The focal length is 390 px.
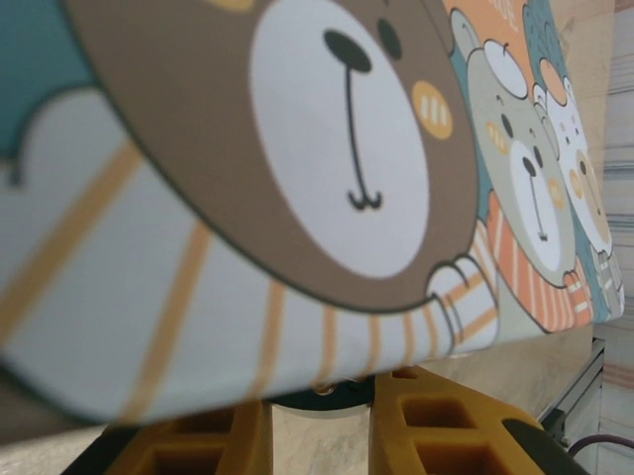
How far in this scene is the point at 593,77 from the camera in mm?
434

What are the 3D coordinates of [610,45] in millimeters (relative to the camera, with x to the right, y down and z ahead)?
(361, -234, 468)

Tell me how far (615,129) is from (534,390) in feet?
1.299

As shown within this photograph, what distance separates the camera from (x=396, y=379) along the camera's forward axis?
0.259 ft

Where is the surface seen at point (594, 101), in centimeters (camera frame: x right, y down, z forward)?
(32.5, -15.7, 44.4)

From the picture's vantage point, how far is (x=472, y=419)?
65mm

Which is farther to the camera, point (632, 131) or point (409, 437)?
point (632, 131)

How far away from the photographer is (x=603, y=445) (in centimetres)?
58.4

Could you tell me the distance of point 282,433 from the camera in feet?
0.205

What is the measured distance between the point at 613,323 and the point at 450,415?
65.0 cm

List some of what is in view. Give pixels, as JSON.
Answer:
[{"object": "tin", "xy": [296, 148]}]

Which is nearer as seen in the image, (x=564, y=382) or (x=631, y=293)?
(x=564, y=382)

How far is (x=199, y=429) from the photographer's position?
0.216 ft

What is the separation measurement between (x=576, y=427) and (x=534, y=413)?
17.8 centimetres

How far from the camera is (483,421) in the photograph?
64mm

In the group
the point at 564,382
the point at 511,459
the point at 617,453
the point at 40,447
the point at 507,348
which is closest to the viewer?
the point at 511,459

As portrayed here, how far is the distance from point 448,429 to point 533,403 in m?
0.400

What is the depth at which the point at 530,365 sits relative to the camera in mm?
368
